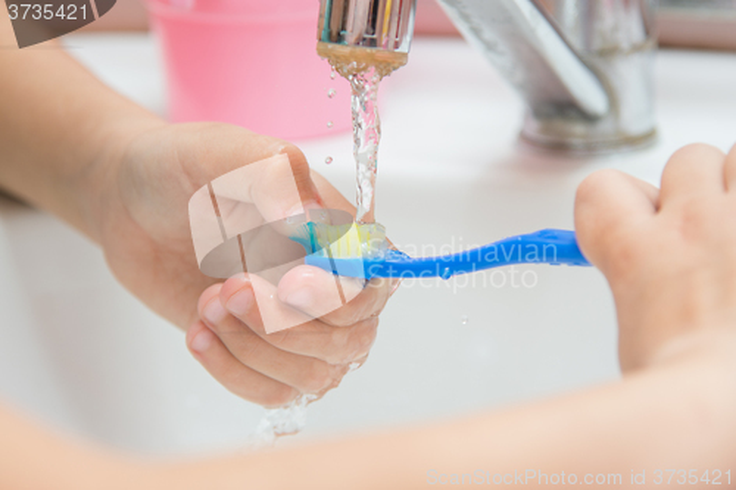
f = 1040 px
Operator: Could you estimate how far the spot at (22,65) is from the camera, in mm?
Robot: 410 mm, roughly.
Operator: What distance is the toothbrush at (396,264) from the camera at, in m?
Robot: I'd estimate 0.316 m.
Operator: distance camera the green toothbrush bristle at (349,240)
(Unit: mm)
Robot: Approximately 318 mm.
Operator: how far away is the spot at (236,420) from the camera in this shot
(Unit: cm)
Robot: The depth is 39.1 cm.
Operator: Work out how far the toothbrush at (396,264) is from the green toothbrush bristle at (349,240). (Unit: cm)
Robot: About 1.6 cm apart.
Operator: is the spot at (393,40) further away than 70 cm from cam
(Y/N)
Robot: N
